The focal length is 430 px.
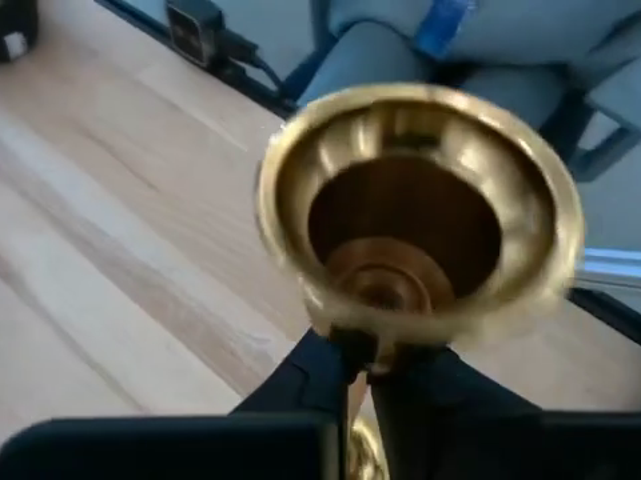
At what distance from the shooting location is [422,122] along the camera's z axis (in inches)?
2.94

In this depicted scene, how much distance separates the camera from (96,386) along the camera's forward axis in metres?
0.26

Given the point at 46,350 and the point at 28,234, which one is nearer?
the point at 46,350

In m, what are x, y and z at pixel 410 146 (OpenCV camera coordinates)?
(0.016, -0.017, 0.078)

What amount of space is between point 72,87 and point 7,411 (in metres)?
0.28

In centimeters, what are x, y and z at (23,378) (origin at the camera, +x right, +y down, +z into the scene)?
(-18.8, 8.7, 26.5)

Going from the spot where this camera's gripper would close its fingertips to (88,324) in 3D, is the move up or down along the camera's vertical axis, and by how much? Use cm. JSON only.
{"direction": "down", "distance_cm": 3.6}

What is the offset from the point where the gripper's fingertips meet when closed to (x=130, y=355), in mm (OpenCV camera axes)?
(-130, 54, 164)

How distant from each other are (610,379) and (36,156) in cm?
44.9

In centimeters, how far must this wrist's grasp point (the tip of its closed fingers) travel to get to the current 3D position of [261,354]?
18.1

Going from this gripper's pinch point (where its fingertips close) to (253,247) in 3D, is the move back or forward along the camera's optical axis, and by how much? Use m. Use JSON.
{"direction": "forward", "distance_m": 0.201}

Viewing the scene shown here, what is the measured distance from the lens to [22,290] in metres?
0.29

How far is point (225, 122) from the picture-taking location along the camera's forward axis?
365mm

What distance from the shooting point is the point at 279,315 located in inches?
11.34

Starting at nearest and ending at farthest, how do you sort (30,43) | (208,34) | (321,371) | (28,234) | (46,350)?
(321,371) < (46,350) < (28,234) < (208,34) < (30,43)

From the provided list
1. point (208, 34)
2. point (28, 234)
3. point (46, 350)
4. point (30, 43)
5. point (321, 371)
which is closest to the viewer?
point (321, 371)

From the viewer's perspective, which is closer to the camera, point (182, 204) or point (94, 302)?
point (94, 302)

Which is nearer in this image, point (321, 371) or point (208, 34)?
point (321, 371)

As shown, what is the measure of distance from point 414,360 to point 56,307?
0.29 meters

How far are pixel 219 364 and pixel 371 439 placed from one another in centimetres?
10.3

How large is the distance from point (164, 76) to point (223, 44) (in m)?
0.07

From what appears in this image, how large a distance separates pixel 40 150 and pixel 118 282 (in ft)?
0.48

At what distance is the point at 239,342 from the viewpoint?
0.28 meters

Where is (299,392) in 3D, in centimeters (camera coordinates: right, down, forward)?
(-0.3, 2.3, 6.3)

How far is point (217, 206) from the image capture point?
12.84 inches

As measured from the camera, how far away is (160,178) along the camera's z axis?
1.105ft

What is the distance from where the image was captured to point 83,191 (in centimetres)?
33.0
